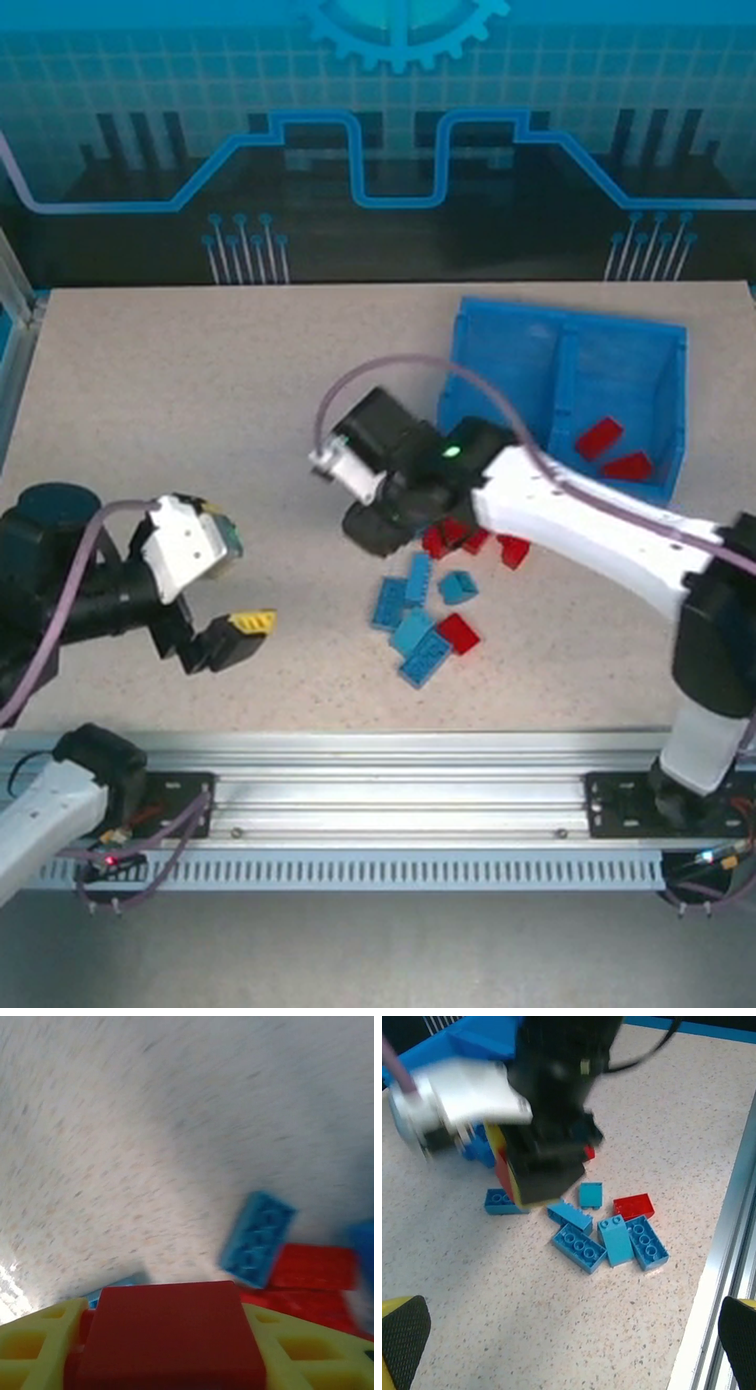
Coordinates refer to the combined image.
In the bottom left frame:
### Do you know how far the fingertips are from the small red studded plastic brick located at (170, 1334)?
roughly 2.2 centimetres

